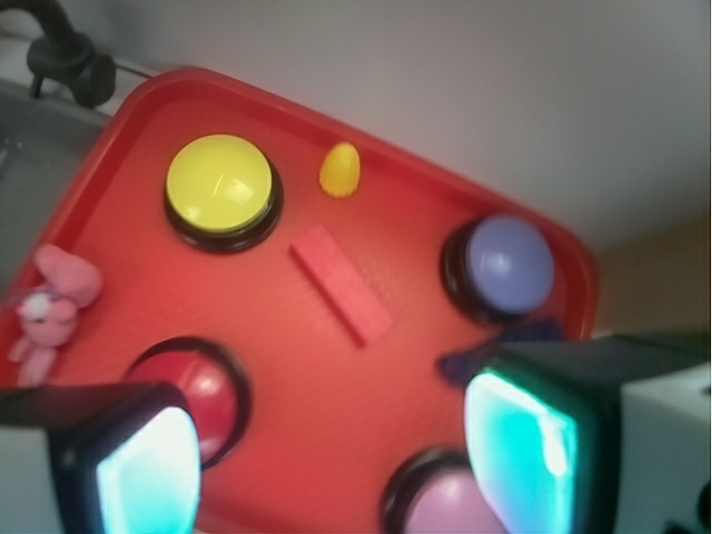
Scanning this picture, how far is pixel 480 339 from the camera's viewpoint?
0.308 meters

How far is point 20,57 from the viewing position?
1.045 feet

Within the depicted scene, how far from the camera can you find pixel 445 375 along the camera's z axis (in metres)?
0.297
